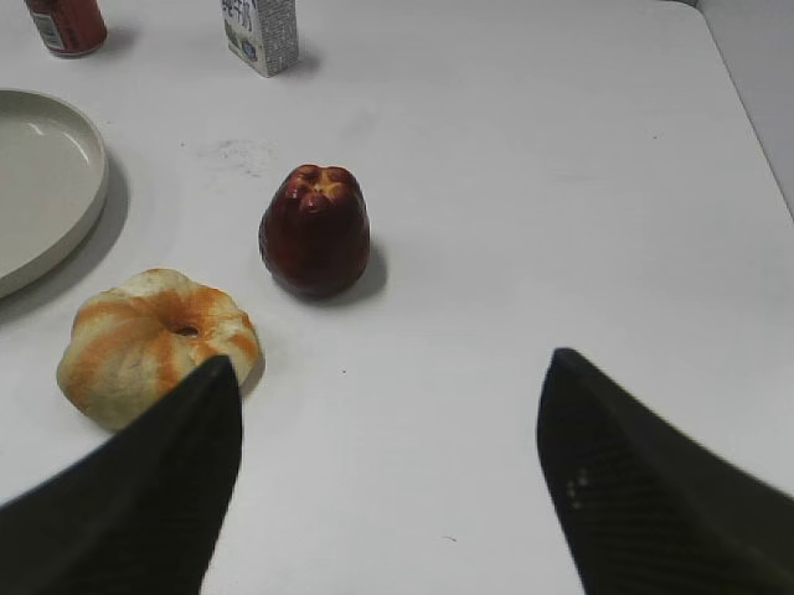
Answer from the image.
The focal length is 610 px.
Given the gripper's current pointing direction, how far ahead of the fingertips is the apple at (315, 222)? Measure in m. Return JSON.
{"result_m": 0.228}

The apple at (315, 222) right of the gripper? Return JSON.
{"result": false}

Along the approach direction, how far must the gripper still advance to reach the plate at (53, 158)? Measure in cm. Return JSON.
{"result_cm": 34.9}

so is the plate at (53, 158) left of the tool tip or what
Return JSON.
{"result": true}

